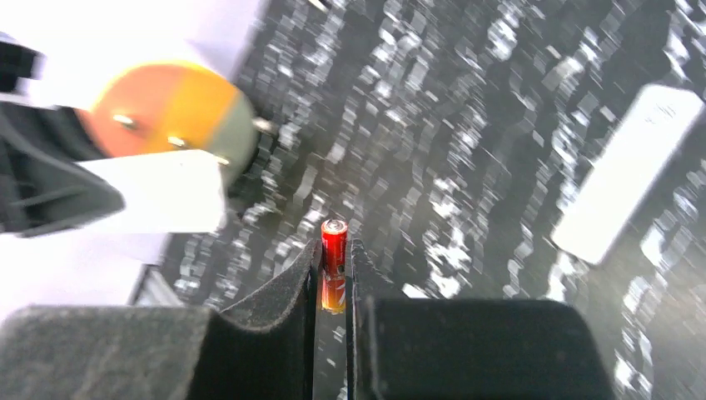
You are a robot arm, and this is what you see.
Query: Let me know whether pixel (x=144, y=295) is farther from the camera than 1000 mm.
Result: No.
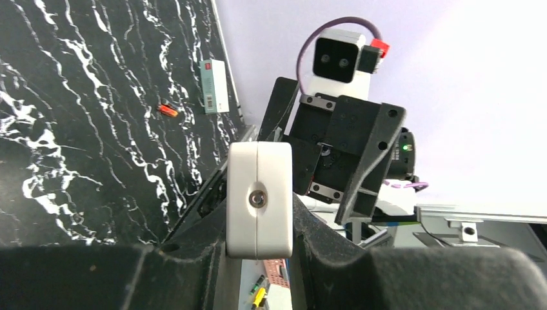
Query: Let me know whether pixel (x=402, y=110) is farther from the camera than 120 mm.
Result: Yes.
